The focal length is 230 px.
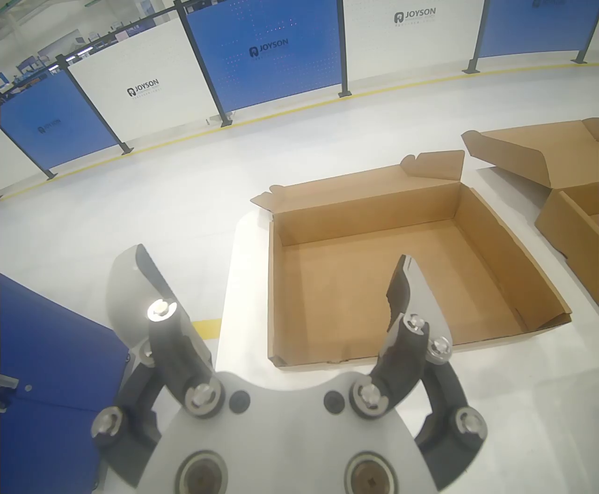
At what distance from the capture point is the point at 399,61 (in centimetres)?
238.1

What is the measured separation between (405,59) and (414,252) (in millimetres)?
3108

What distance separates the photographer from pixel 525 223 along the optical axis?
13.63 inches

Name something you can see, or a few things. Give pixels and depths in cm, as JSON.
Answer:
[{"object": "blue partition", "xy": [52, 356], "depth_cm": 75.3}]

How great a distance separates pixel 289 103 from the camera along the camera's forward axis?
108.50 inches

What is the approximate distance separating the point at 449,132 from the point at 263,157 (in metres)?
1.622

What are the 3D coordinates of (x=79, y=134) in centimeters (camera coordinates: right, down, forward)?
(-289.2, -153.2, 288.2)

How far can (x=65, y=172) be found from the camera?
3.221 m

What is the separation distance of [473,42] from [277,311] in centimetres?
359.6

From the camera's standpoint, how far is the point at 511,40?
2.098 metres

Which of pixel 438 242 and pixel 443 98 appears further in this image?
pixel 443 98

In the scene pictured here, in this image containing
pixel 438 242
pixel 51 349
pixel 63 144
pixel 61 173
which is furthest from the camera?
pixel 61 173

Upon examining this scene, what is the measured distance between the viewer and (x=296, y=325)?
0.322 metres

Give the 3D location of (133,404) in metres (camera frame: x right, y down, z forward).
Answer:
(-0.053, 0.054, 0.072)

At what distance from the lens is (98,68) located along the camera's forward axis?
229.2 centimetres

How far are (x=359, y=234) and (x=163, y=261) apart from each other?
5.068 ft

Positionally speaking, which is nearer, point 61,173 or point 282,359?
point 282,359

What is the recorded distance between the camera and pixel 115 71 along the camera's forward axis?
2344 mm
